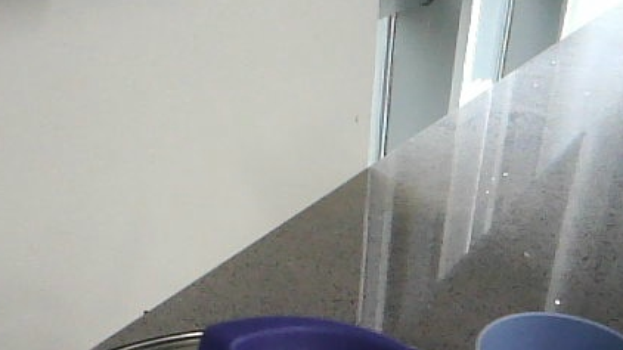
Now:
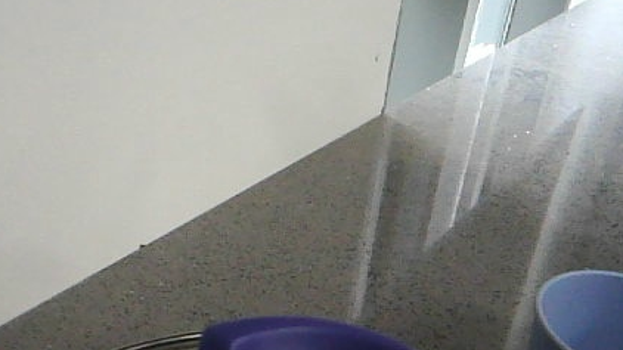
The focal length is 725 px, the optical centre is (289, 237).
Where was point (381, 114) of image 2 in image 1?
[366, 168]
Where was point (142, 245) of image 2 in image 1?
[146, 312]
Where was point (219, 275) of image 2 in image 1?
hidden
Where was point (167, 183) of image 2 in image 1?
[164, 254]
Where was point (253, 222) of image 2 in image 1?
[246, 282]
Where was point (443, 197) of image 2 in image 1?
[423, 243]
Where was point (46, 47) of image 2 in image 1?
[45, 152]
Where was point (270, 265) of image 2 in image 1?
hidden
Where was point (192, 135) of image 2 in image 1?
[184, 209]
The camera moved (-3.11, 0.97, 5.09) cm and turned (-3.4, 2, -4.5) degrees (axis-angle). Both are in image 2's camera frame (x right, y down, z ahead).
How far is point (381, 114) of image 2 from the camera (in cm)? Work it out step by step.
Match in image 1: (366, 168)
Lens distortion: small
With the camera's turn undone = (366, 168) rotated by (3.4, -2, 4.5) degrees = (348, 130)
Disparity in x = 348 - 381 = -33 px
Pixels from centre = 348 - 289 = 59 px
Depth = (focal length * move right - pixels from centre * move ahead) / disparity = (725 * (-3.11) - 59 * 5.09) / (-33) = (-2254.75 - 300.31) / (-33) = -2555.06 / (-33) = 77.4 cm
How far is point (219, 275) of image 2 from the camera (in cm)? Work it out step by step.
Match in image 1: hidden, so can't triangulate
Estimated depth: about 48.7 cm
